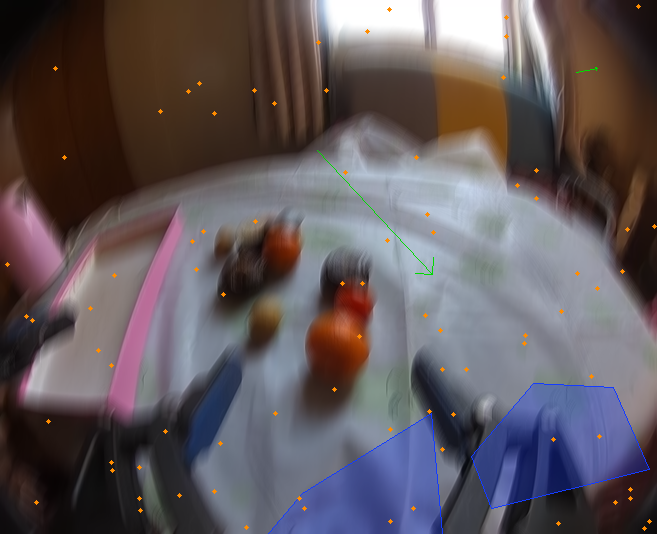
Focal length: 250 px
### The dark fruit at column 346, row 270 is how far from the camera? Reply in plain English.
The dark fruit at column 346, row 270 lies at roughly 8.3 inches from the camera.

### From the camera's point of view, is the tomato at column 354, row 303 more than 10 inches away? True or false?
false

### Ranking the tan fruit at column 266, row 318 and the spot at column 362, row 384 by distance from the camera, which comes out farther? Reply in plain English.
Between the tan fruit at column 266, row 318 and the spot at column 362, row 384, the object deeper in the scene is the tan fruit at column 266, row 318.

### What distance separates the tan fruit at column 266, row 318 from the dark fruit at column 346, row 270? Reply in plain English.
The tan fruit at column 266, row 318 and the dark fruit at column 346, row 270 sit about 3.0 inches from each other.

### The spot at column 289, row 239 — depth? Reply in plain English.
The camera is separated from the spot at column 289, row 239 by 9.4 inches.

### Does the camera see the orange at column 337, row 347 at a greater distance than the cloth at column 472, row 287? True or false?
false

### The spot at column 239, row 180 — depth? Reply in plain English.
The depth of the spot at column 239, row 180 is 17.6 inches.

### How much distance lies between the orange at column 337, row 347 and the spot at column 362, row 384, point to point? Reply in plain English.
Measured in 3D, the distance from the orange at column 337, row 347 to the spot at column 362, row 384 is 1.5 inches.

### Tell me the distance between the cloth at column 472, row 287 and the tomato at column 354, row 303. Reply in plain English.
The distance separating the cloth at column 472, row 287 and the tomato at column 354, row 303 is roughly 4.9 inches.

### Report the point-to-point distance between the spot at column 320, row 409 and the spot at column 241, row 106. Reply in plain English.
A string stretched from the spot at column 320, row 409 to the spot at column 241, row 106 would measure 55.1 inches.

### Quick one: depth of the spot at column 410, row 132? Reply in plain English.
The z-distance from the camera to the spot at column 410, row 132 is 34.4 inches.

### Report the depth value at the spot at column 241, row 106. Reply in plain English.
The distance between the lens and the spot at column 241, row 106 is 39.7 inches.

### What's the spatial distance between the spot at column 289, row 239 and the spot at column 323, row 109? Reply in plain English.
Taking depth into account, the spot at column 289, row 239 and the spot at column 323, row 109 are 38.7 inches apart.

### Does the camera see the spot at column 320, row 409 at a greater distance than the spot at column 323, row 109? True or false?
false

